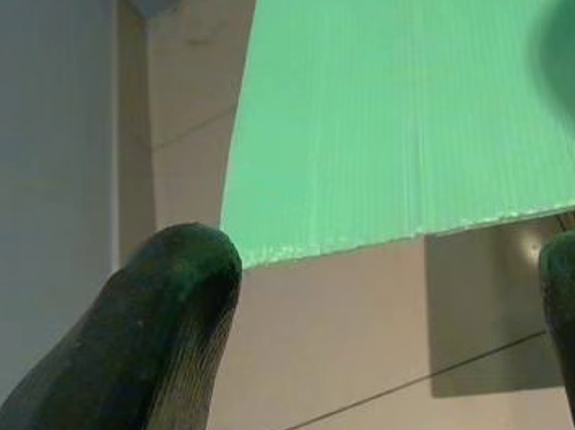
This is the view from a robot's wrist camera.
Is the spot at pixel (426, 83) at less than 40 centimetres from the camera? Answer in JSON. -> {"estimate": true}
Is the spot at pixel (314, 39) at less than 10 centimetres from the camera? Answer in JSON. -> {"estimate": false}
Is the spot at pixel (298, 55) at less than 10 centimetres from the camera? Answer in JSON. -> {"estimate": false}
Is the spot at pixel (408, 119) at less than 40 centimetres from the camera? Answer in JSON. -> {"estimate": true}
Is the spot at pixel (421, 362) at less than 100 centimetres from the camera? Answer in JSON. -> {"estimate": true}
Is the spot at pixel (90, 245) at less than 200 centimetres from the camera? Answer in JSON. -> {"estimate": true}
